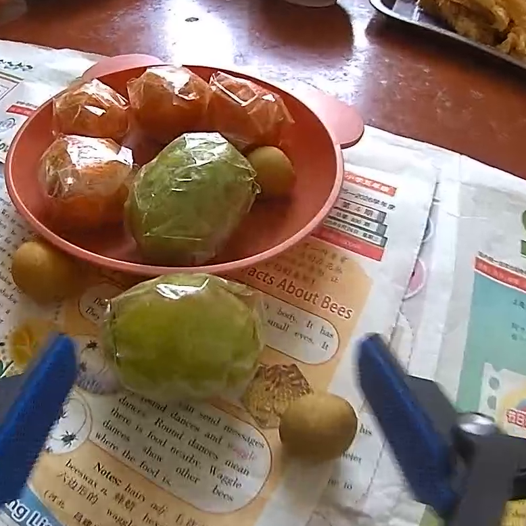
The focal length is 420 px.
If the camera panned right, would the plastic-wrapped green fruit located at (181,335)'s distance from the centre of the view grow?
yes
Which direction, right or left, would a camera pan that heads away from the plastic-wrapped green fruit located at (181,335)?
right
